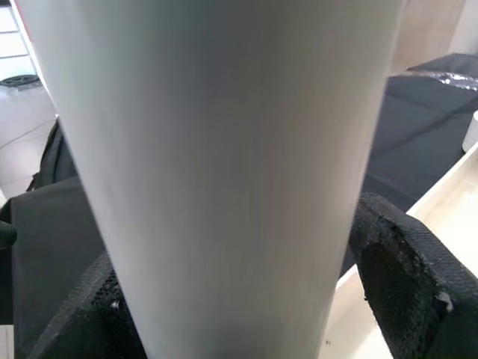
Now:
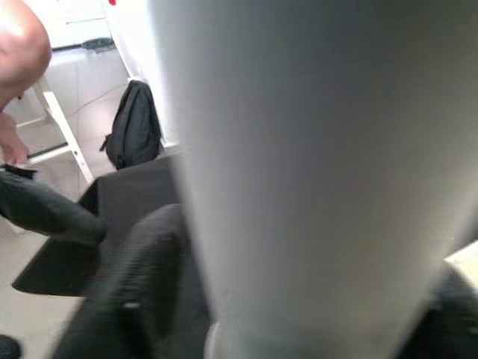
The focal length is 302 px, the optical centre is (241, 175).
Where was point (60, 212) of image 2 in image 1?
out of view
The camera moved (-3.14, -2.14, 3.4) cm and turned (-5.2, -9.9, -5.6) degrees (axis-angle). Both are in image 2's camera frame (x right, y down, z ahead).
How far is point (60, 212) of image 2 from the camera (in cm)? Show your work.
Match in image 1: out of view, so can't triangulate
Depth by eye: about 14.9 cm
